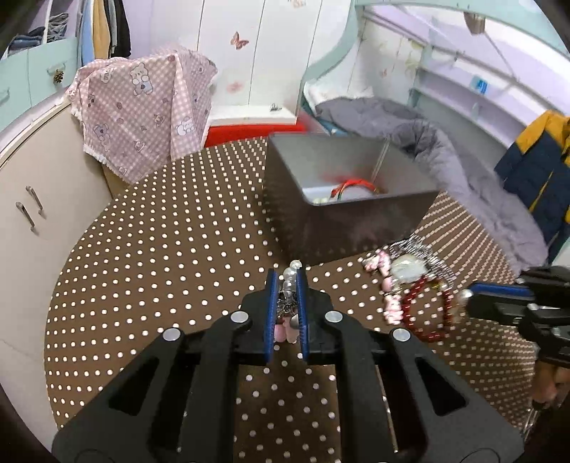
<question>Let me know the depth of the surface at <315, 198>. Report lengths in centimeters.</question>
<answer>It's 23.1 cm away.</answer>
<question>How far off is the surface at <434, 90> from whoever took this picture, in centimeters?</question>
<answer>138.4 cm from the camera.</answer>
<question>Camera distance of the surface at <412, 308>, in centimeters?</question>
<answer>About 15.4 cm from the camera.</answer>
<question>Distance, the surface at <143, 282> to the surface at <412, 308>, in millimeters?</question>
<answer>~218 mm</answer>
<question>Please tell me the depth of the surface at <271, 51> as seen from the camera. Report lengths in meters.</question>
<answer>Close to 1.193 m.</answer>
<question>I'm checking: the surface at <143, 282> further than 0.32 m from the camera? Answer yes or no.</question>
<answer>No.</answer>
